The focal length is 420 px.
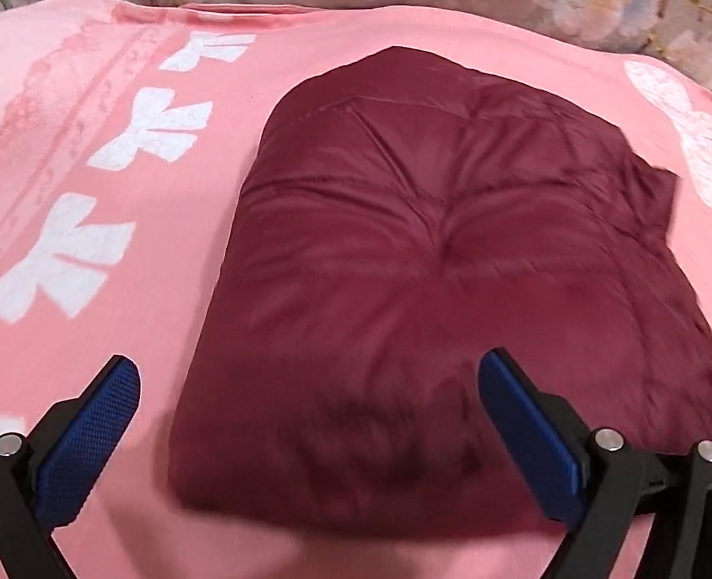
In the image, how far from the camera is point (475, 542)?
0.512ft

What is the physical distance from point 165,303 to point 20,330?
0.102 m

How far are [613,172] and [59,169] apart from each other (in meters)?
0.425

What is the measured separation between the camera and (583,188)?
187mm

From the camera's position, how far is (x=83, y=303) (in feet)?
0.713

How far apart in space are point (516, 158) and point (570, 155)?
0.120 ft

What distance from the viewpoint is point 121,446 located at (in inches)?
6.77

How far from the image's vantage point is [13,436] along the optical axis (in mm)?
61

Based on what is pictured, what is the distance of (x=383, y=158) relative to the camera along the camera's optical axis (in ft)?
0.657

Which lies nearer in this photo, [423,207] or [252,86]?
[423,207]

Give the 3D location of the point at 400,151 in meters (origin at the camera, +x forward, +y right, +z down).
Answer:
(0.203, 0.023, -0.069)

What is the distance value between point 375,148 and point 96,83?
0.332 meters

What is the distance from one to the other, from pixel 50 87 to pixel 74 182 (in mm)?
137

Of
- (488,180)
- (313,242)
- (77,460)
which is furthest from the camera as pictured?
(488,180)

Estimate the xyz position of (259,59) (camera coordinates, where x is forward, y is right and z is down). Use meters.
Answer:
(0.375, -0.096, -0.236)

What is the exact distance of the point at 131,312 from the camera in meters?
0.219

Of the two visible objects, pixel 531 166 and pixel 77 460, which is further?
pixel 531 166

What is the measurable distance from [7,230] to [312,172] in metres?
0.260

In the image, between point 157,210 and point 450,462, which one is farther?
point 157,210

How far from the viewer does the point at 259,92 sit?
1.143ft

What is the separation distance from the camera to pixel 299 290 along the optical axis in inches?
6.11

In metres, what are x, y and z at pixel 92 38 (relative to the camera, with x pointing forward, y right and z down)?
(0.346, -0.301, -0.284)

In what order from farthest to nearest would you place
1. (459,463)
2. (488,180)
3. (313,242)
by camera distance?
1. (488,180)
2. (313,242)
3. (459,463)
